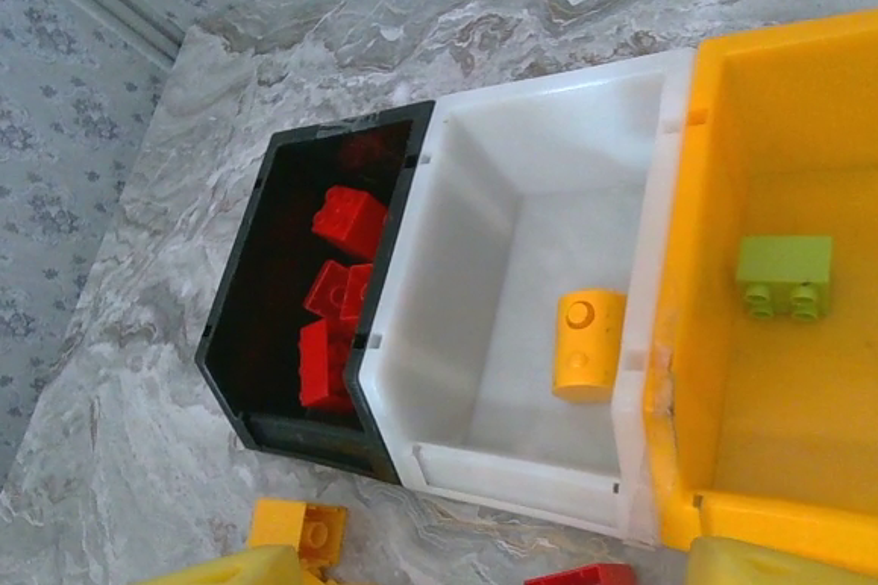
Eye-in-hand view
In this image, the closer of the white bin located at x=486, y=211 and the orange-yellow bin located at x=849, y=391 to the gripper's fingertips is the orange-yellow bin.
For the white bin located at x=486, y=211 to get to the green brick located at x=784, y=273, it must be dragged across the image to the right.
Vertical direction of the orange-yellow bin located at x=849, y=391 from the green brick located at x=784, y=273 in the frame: down
